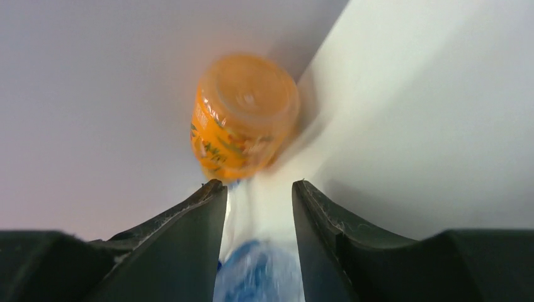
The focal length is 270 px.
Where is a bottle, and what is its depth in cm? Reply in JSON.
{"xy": [245, 111], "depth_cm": 14.7}
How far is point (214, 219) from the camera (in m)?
0.117
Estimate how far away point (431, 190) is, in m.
0.094
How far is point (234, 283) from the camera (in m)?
0.180
